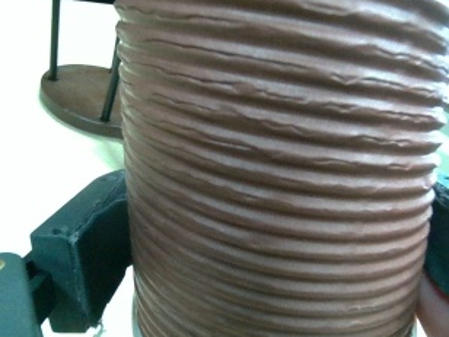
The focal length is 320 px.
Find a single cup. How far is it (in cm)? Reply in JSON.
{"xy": [280, 174], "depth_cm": 5.3}
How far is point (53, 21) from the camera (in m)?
0.242
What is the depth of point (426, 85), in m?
0.056
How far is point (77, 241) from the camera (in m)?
0.063
